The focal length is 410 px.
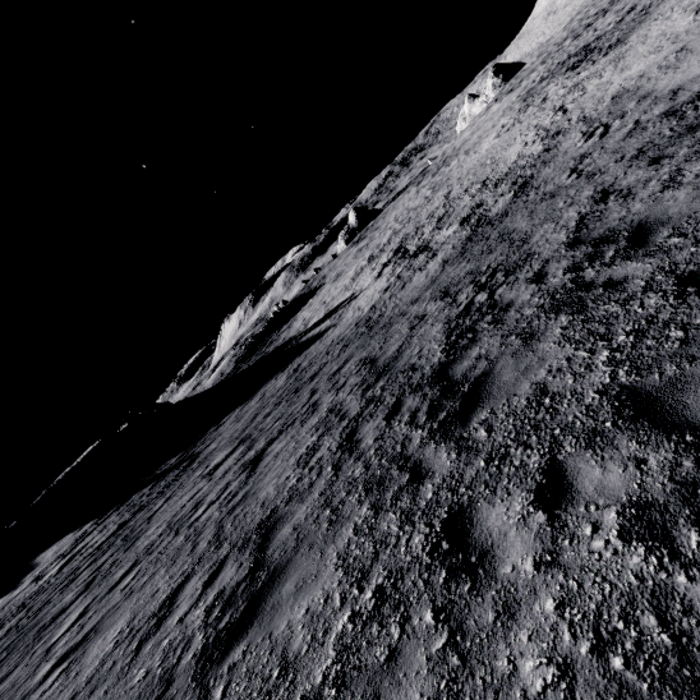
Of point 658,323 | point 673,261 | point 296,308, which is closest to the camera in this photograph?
point 658,323

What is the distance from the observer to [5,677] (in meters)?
9.70

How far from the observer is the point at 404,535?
14.8 feet

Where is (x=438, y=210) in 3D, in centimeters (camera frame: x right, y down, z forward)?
(662, -1033, 3033)

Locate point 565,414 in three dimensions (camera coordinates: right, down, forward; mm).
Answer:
(2368, 712, 4398)

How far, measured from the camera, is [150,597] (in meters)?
7.97

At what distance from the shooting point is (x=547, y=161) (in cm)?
1725

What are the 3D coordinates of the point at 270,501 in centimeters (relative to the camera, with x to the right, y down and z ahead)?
(-155, 297, 799)

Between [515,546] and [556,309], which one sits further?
[556,309]

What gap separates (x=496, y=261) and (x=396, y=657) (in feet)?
33.9

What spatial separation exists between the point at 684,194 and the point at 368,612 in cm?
812

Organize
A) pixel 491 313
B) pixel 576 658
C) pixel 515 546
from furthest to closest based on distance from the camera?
1. pixel 491 313
2. pixel 515 546
3. pixel 576 658

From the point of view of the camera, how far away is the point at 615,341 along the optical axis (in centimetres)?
489

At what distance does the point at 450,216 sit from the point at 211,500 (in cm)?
2092

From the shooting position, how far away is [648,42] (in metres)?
19.5

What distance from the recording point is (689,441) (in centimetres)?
316

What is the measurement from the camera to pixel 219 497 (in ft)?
34.5

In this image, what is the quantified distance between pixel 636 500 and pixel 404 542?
2.32 m

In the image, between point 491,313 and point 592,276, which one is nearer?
point 592,276

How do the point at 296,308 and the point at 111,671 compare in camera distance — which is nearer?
the point at 111,671

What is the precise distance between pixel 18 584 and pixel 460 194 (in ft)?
111

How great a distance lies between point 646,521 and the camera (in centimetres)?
286

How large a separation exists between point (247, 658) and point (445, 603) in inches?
103
